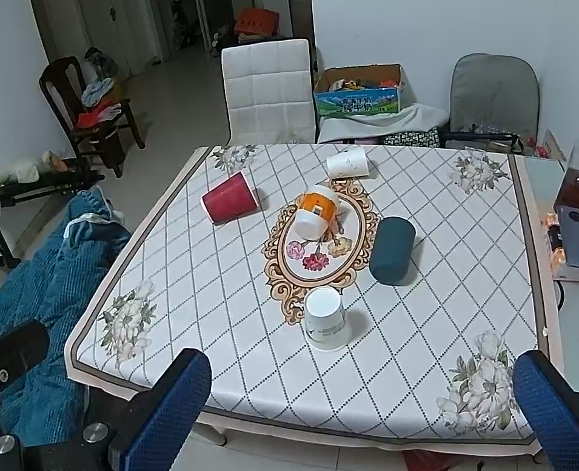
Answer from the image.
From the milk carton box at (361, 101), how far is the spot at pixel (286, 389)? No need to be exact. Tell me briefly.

Roughly 1176 mm in a straight line.

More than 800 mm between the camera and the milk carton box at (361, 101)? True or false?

True.

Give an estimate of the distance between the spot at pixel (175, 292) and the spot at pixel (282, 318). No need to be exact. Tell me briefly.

Around 228 mm.

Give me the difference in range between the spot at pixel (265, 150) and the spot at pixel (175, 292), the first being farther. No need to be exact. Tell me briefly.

307 mm farther.

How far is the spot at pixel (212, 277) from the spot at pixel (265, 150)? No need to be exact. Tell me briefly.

434 mm

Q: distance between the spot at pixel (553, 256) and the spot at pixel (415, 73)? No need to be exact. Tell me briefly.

The distance is about 1188 mm.

